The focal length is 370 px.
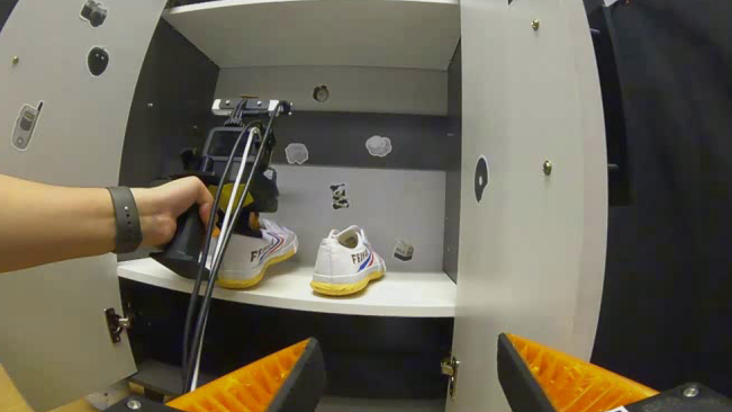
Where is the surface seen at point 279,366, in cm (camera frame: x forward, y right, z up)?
(13.0, -3.6, -7.4)

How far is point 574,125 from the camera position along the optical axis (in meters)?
0.142

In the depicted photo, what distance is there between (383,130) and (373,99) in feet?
0.246

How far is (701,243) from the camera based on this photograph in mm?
552

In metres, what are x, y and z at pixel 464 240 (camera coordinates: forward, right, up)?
(0.364, 0.102, -0.042)

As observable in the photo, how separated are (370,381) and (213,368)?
25.6cm

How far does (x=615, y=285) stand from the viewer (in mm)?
778

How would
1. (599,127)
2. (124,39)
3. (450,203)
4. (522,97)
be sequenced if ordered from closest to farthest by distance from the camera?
(599,127) < (522,97) < (124,39) < (450,203)

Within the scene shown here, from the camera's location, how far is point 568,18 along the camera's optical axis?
13.7 cm

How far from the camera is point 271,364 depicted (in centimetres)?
13.0

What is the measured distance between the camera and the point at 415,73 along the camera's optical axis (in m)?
0.684

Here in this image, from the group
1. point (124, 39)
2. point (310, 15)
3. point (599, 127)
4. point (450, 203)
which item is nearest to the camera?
point (599, 127)

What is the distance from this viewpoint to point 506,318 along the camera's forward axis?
22.2cm

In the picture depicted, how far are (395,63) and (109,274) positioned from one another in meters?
0.659

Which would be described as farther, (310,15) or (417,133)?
(417,133)

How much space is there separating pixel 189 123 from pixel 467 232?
1.842 ft

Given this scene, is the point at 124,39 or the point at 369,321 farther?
the point at 369,321

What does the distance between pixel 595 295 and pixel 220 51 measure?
72.6cm

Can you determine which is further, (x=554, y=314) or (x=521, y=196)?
(x=521, y=196)

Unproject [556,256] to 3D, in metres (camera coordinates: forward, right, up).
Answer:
(0.158, 0.092, -0.030)

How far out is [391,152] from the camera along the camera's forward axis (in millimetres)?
688

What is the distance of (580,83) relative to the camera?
13.6 centimetres

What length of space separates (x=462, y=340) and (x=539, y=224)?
21.7 centimetres
